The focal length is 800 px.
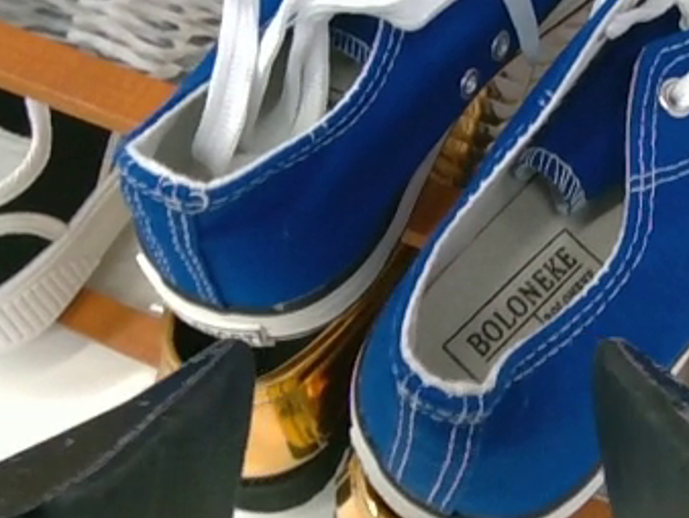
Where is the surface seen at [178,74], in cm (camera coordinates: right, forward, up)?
(-7.5, 37.5, 8.4)

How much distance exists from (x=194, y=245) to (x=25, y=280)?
19.6 cm

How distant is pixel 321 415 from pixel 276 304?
96 millimetres

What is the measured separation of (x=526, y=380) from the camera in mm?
160

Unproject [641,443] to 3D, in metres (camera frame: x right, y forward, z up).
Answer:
(0.042, 0.110, -0.026)

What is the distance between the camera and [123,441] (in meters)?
0.097

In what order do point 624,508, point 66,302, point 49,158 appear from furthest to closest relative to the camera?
point 66,302, point 49,158, point 624,508

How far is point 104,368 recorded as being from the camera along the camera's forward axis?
0.391m

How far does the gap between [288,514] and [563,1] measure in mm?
243

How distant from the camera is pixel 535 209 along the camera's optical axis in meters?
0.196

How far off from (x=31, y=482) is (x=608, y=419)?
3.51 inches

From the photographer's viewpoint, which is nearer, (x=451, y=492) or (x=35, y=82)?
(x=451, y=492)

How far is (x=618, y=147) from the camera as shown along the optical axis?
189 millimetres

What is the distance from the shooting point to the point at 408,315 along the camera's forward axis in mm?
163

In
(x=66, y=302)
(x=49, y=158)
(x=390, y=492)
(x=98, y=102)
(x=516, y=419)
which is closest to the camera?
(x=516, y=419)

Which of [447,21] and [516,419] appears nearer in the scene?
[516,419]

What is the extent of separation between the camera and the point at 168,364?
261 millimetres

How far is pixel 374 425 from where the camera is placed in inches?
7.05

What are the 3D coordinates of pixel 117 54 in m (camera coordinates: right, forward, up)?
(-0.099, 0.365, 0.091)

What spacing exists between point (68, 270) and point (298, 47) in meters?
0.216

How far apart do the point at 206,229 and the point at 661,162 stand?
10.2 centimetres

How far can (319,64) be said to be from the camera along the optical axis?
184 millimetres
